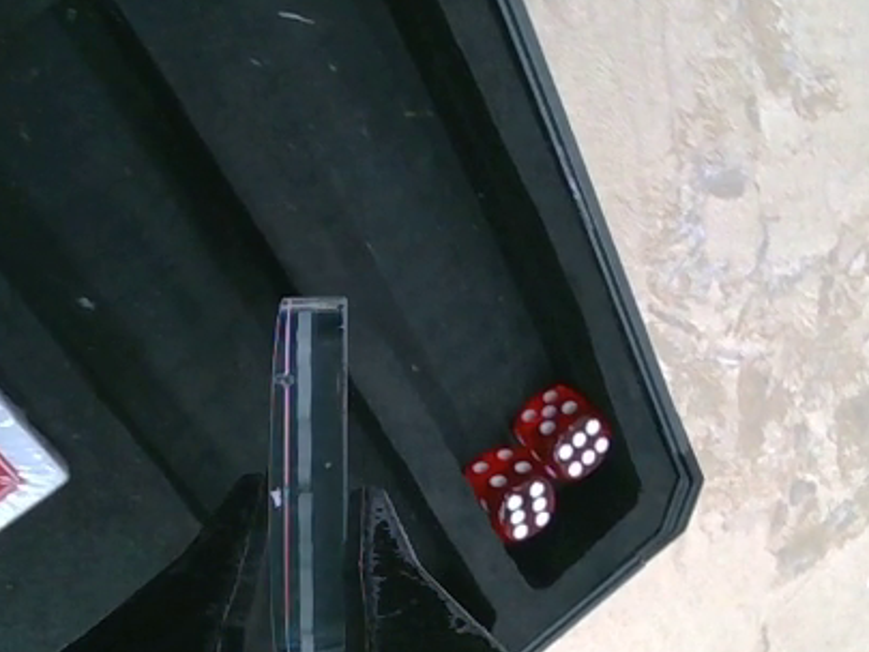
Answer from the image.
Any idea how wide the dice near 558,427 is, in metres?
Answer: 0.024 m
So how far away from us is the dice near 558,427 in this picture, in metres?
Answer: 0.233 m
